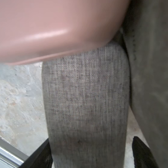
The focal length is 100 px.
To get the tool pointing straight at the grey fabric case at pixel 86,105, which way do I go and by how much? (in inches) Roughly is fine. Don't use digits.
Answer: Zero inches left; two inches up
